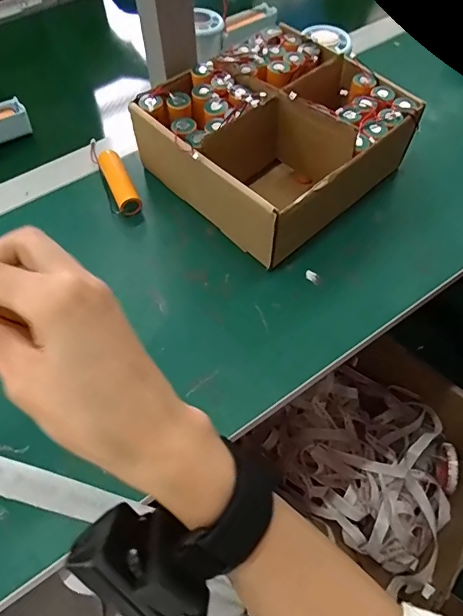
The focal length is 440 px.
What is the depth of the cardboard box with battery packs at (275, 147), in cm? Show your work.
Opposite edges: (188, 205), (361, 63)
Actual size: about 21.1 cm
Size in the image = sqrt((361 - 188)^2 + (205 - 63)^2) = 224 px
Depth = focal length * actual size / size in the image = 440 * 21.1 / 224 = 41.4 cm
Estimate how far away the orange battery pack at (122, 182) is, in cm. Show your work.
Opposite edges: (103, 150), (133, 215)
Actual size: about 7.0 cm
Size in the image = sqrt((133 - 103)^2 + (215 - 150)^2) = 72 px
Depth = focal length * actual size / size in the image = 440 * 7.0 / 72 = 42.8 cm
